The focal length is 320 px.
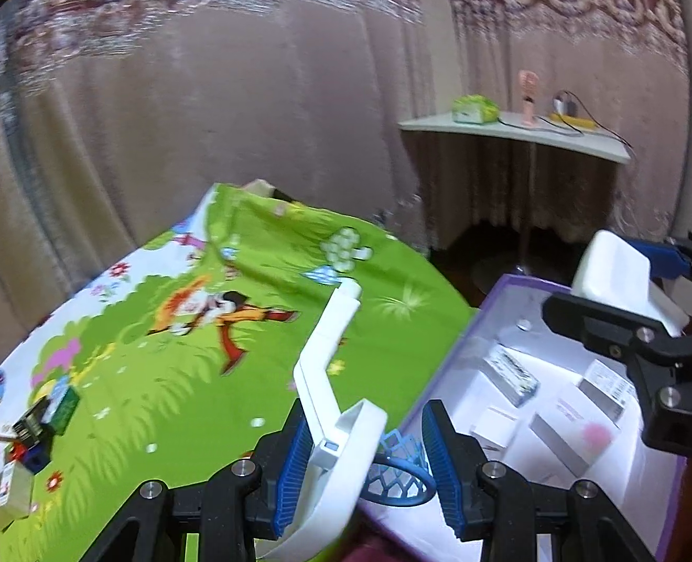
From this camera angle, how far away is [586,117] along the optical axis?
3.030 ft

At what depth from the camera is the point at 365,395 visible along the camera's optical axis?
26.2 cm

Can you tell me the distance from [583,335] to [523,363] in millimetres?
329

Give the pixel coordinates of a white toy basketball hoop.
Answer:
(316, 371)

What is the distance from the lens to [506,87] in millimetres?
1115

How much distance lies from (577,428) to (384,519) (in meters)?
0.233

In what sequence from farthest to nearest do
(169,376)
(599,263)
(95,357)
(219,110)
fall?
(219,110) > (95,357) > (169,376) > (599,263)

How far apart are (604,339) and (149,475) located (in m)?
0.346

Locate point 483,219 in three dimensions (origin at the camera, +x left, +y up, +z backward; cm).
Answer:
(-72.7, 34.9, -161.2)

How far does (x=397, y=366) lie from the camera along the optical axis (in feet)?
0.921

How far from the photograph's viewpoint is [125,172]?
507 millimetres

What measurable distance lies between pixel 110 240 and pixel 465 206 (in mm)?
1473

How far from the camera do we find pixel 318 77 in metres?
0.682

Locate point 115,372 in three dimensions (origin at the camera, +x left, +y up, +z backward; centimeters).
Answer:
(33.0, -11.5, -36.0)

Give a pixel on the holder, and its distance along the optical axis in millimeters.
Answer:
[614,275], 102 millimeters

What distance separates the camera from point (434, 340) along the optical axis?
0.979 ft

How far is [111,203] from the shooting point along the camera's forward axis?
50.4 cm

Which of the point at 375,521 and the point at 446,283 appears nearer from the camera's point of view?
the point at 375,521

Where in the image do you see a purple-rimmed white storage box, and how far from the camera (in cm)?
(483, 322), 31.1 cm

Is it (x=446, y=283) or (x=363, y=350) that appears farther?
(x=446, y=283)
